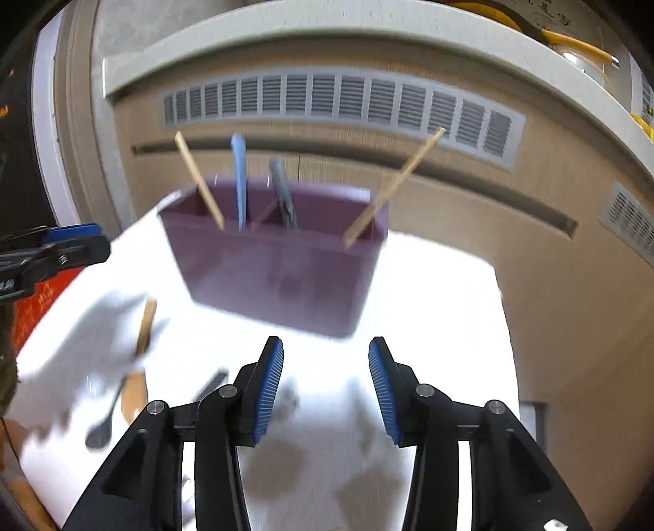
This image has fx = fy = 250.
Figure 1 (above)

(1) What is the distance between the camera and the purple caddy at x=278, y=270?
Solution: I'd say 7.0 inches.
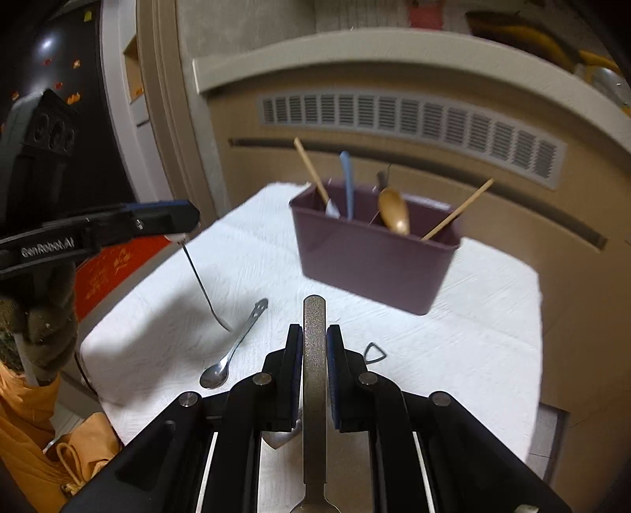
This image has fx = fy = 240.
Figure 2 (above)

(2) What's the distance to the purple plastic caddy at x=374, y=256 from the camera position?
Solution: About 9.7 inches.
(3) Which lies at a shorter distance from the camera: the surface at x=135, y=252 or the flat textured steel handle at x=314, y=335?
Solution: The flat textured steel handle at x=314, y=335 is closer to the camera.
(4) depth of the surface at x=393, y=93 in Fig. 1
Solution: Estimated at 9.3 inches.
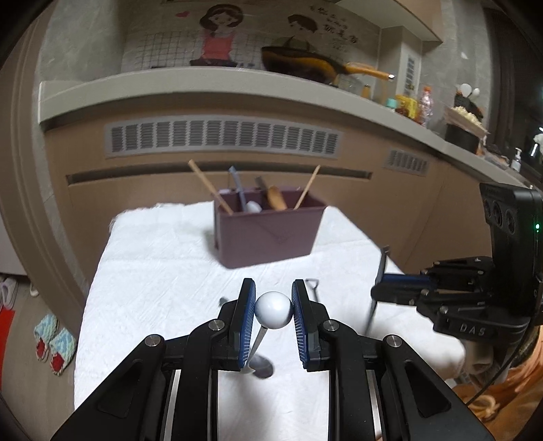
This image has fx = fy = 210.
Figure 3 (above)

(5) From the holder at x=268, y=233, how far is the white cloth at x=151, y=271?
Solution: Around 8.1 inches, point to point.
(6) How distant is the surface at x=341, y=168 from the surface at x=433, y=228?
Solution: 22.9 inches or so.
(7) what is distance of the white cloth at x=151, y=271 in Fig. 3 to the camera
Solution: Approximately 11.9 inches.
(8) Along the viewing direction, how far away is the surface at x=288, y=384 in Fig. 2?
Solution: Around 3.1 inches.
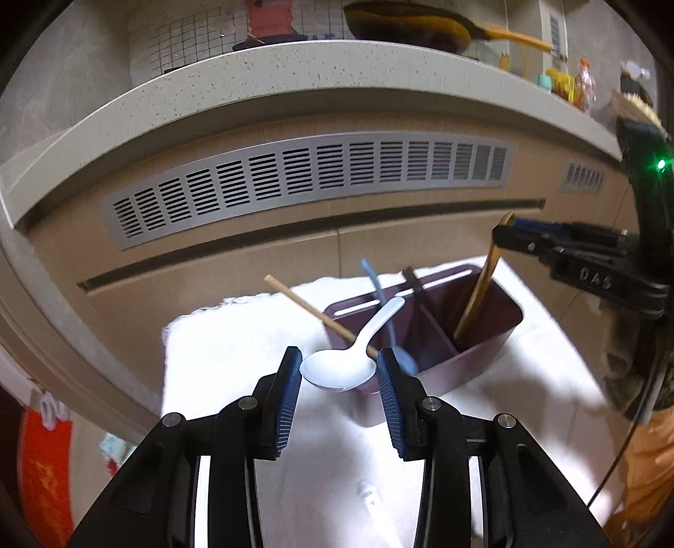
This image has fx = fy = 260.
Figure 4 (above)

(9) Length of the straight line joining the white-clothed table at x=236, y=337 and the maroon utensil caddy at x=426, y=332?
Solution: Estimated: 9.6 inches.
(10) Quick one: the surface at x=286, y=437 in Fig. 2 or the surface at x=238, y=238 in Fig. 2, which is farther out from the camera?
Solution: The surface at x=238, y=238 in Fig. 2 is more distant.
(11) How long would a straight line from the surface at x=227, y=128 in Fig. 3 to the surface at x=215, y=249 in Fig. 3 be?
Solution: About 10.3 inches apart.
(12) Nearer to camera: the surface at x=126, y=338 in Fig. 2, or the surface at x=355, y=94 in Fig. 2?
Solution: The surface at x=126, y=338 in Fig. 2.
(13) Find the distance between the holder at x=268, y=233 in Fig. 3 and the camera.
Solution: Roughly 13.1 inches.
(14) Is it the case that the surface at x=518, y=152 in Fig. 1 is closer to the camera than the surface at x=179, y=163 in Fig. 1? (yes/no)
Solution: Yes.
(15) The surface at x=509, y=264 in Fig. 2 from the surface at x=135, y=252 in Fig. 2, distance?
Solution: Straight line: 73.0 inches.
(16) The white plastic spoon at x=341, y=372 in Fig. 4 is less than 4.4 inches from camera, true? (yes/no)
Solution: No.
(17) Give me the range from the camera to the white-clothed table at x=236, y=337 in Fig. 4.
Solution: 13.1 inches, roughly.
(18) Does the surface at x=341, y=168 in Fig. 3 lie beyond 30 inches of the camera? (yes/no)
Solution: No.
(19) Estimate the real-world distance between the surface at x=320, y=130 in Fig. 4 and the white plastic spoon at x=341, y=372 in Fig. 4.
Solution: approx 9.5 inches
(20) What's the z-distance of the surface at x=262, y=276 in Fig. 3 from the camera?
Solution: Looks like 13.5 inches.
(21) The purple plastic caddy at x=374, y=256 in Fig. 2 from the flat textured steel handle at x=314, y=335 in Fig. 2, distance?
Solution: Around 6.2 inches, point to point.
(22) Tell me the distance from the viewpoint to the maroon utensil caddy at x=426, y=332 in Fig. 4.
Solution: About 9.7 inches.
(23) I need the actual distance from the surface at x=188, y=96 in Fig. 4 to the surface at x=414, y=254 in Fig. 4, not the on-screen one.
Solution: Straight line: 14.7 inches.
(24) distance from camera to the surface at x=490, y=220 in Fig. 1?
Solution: 11.5 inches.
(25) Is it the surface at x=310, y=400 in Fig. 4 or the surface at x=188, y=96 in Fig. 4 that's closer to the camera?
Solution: Should be the surface at x=188, y=96 in Fig. 4.
